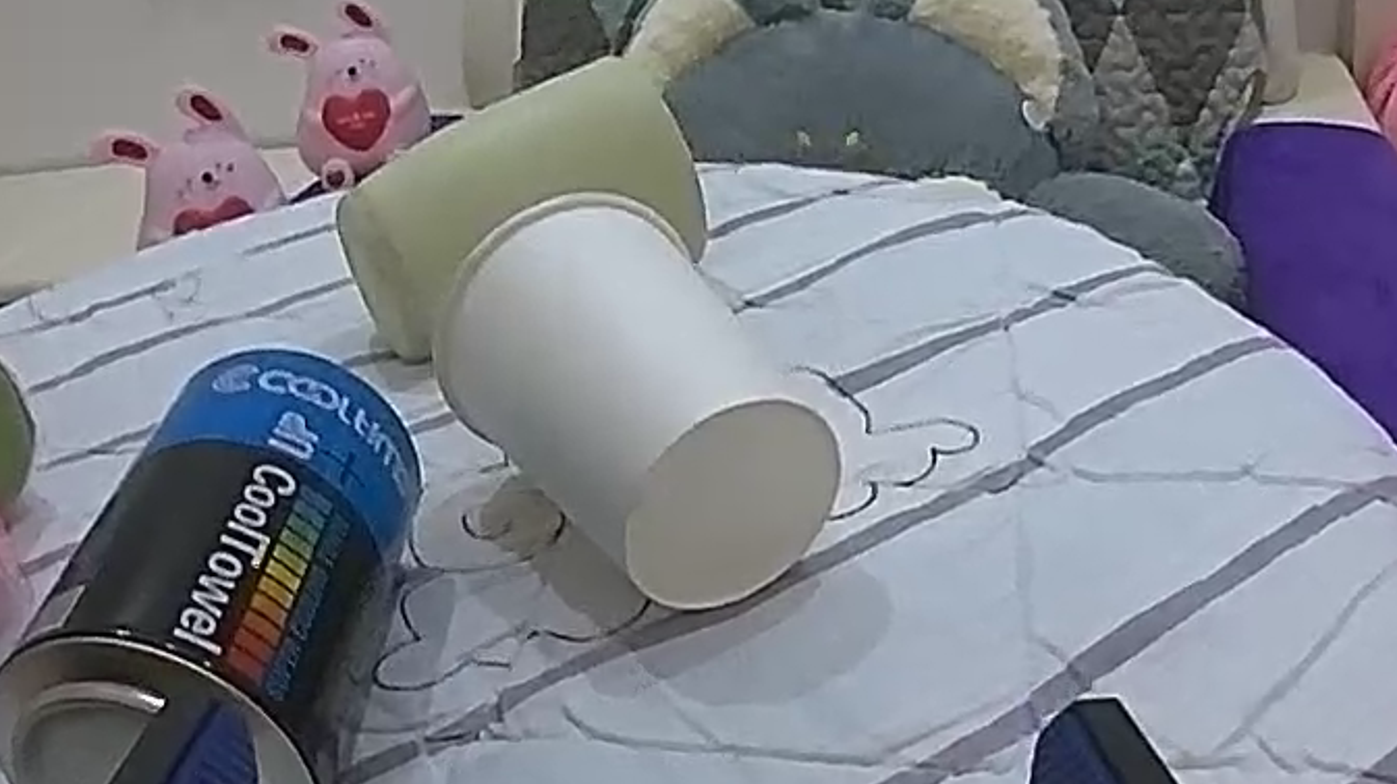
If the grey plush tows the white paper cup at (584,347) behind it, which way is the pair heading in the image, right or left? right
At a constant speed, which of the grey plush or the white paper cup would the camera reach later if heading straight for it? the grey plush
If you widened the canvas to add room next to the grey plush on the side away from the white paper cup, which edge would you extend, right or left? right
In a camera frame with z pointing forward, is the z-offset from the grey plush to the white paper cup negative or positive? negative
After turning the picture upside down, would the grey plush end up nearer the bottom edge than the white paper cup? yes
